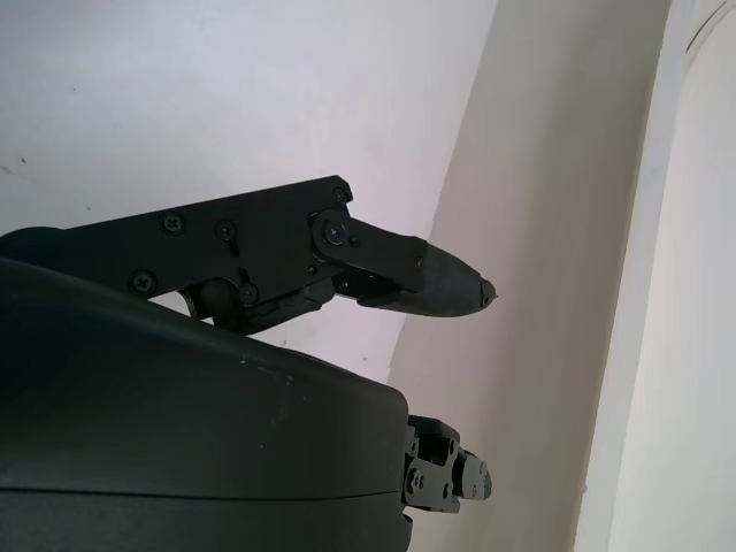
Q: Which is further off, point (393, 109) or point (127, 169)?
A: point (393, 109)
Q: Work out how far point (313, 144) is from the camera's viewpoint.
A: 37.3 cm
Q: What's the range from the camera to point (204, 395)?
A: 6.0 cm
Q: Depth-wise, which is further back, point (461, 59) or point (422, 61)?
A: point (461, 59)
Q: distance from camera to point (377, 349)?
A: 54.6 cm
Q: Tell me the distance between point (204, 395) and point (127, 169).
A: 22.4 cm
